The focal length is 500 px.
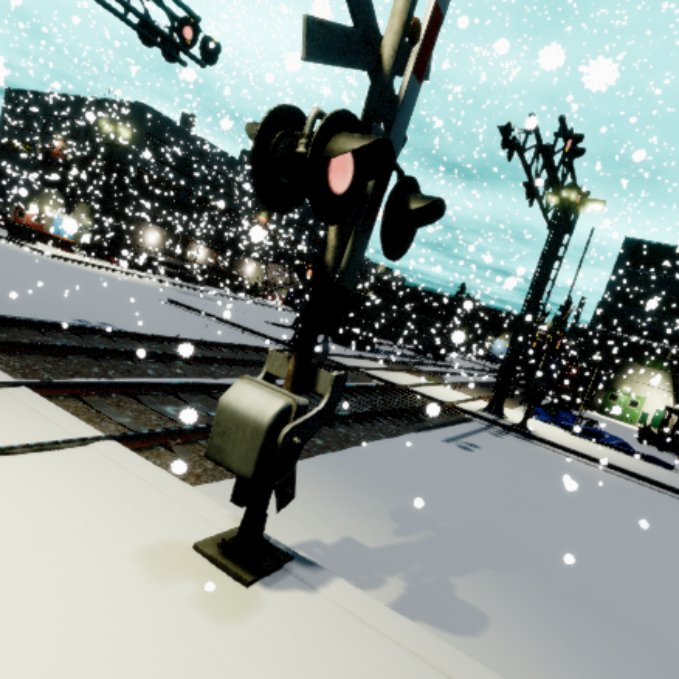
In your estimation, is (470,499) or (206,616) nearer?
(206,616)

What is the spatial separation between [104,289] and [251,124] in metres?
24.3

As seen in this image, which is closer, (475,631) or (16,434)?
(475,631)

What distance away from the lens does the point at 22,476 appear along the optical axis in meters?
4.81

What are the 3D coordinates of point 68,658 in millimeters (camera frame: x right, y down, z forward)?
(-1654, 1953, 2872)

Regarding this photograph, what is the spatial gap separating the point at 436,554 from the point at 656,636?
9.39 feet

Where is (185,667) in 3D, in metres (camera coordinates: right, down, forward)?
(-1.00, 2.14, 3.05)

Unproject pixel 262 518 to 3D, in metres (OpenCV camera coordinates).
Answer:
(-0.70, 1.66, 4.42)

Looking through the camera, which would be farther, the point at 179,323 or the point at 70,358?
the point at 179,323

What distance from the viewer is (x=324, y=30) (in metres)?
3.65

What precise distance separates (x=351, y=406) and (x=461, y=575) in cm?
823

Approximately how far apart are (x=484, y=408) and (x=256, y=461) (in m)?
18.0

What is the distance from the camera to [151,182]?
171ft

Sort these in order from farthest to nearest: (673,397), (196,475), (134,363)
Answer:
(673,397), (134,363), (196,475)

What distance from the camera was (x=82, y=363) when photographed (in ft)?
33.4

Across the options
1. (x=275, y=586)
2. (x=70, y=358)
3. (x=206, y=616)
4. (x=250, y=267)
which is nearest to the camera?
(x=206, y=616)

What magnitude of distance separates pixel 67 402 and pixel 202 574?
487 centimetres

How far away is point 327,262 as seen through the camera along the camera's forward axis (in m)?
4.26

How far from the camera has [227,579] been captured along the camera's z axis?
4127 millimetres

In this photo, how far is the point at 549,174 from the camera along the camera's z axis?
56.4 feet

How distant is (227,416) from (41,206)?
5733 centimetres

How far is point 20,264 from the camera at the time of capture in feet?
82.4

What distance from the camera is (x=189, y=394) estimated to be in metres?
10.2
